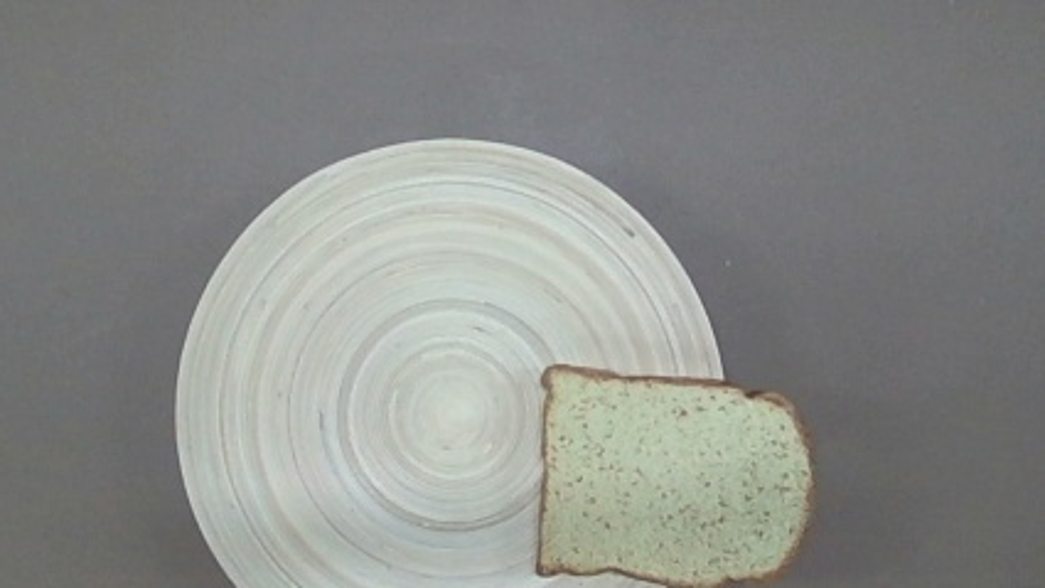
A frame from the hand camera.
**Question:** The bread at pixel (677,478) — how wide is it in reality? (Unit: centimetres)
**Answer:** 13.9 centimetres

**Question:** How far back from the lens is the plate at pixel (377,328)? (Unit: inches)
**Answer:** Depth: 21.2 inches.

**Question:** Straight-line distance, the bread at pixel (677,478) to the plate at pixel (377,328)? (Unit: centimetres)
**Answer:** They're about 18.4 centimetres apart.

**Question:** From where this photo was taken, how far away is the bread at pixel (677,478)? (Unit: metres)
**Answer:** Roughly 0.498 metres from the viewpoint.

